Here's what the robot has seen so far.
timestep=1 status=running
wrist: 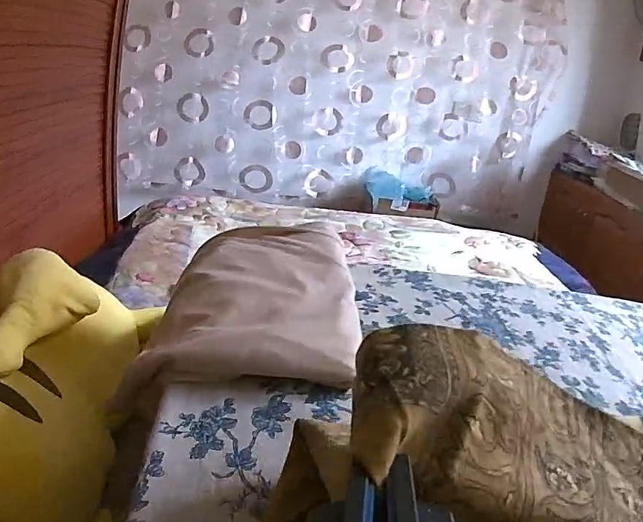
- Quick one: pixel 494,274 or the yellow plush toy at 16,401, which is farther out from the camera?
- The farther one is pixel 494,274.
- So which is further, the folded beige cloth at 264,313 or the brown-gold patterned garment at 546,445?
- The folded beige cloth is the farther one.
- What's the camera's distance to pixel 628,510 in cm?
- Looks like 12.7 cm.
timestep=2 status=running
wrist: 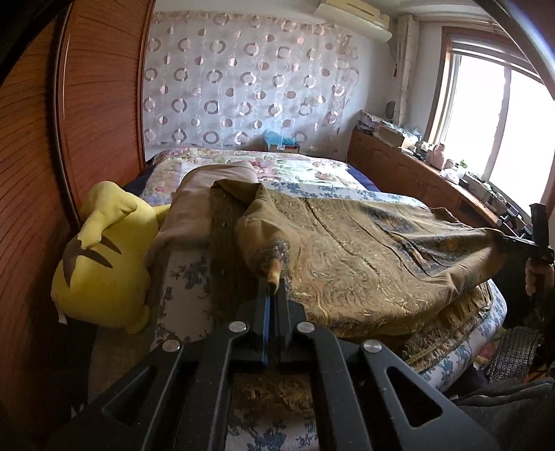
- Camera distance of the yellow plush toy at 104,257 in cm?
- Roughly 31.8 cm from the viewpoint.
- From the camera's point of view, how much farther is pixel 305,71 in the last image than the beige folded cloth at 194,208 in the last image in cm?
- The gap is 126.3 cm.
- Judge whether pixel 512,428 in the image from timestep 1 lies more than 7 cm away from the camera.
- yes
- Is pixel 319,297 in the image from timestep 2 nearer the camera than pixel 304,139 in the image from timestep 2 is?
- yes
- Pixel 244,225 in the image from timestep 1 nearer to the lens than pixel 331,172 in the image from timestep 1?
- yes
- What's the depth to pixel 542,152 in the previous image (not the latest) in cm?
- Pixel 542,152 in the previous image (not the latest) sits about 211.0 cm away.
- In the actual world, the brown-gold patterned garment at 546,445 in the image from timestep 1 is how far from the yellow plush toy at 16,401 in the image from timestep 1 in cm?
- That's roughly 42.8 cm.
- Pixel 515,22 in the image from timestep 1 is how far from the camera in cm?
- 183.2 cm from the camera.
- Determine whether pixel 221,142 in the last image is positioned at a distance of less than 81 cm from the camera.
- no
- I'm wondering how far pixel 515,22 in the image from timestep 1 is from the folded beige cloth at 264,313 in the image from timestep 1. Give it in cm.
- roughly 214.6 cm
